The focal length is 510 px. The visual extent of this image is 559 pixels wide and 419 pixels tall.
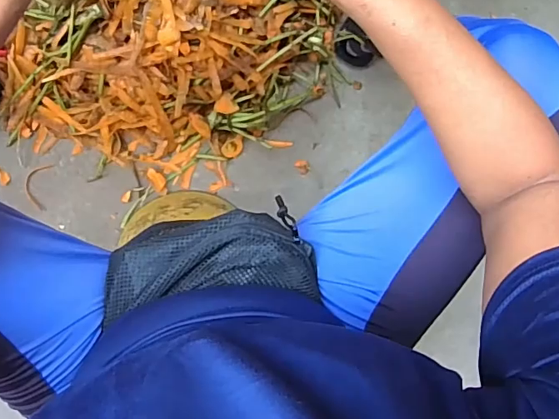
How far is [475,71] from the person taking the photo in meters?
0.304

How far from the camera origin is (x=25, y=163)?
75.9 cm

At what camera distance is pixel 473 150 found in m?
0.330

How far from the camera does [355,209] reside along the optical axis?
481 millimetres

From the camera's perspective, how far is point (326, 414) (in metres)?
0.228

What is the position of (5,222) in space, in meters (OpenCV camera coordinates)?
(-0.220, 0.014, 0.375)

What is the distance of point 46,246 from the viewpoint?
41.1 centimetres

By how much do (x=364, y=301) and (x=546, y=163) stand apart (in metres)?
0.211

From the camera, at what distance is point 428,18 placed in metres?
0.296

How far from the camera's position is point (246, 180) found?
86.6 cm

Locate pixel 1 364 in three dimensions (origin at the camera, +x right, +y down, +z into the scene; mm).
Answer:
(-224, 138, 371)

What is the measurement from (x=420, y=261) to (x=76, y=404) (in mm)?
304

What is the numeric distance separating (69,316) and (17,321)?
0.177 feet

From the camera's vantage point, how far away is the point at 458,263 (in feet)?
1.484

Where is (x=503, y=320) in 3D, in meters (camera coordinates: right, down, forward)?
(0.132, 0.065, 0.273)
